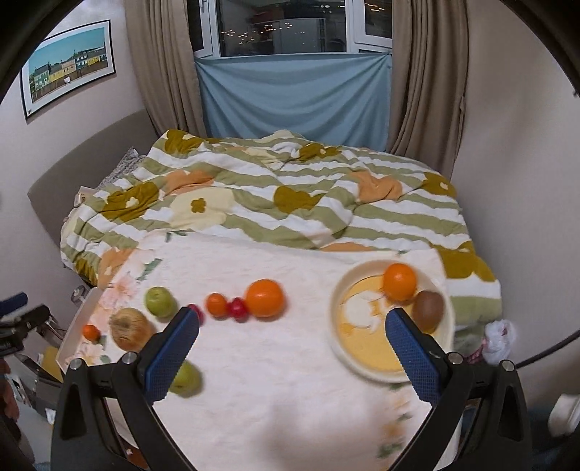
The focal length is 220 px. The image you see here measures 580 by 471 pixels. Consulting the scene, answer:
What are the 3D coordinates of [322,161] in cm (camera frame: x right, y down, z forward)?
(15.6, -42.2, 103.0)

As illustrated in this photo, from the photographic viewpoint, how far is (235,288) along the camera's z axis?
0.36 m

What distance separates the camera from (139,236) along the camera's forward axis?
76.2cm

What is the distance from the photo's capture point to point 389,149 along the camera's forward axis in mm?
1246

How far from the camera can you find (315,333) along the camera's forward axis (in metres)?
0.30

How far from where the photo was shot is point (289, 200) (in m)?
0.77

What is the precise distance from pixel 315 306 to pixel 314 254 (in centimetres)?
11.6

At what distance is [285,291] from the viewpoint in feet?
1.16

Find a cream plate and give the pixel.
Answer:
[362,359]

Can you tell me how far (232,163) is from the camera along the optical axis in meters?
0.94

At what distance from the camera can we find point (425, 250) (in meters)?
0.38

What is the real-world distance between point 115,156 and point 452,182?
2.15 meters

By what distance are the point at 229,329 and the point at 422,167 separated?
3.975ft

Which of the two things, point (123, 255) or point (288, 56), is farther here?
point (288, 56)

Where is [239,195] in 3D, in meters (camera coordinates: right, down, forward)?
(-0.192, -0.197, 0.815)

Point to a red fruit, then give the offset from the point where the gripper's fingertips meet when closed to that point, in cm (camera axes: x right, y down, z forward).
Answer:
(237, 308), offset (-7.8, 5.3, 18.1)

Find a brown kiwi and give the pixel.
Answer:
(428, 306)

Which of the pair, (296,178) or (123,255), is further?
(296,178)

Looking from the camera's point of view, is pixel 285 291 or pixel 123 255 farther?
pixel 123 255

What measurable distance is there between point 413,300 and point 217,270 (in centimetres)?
34.4
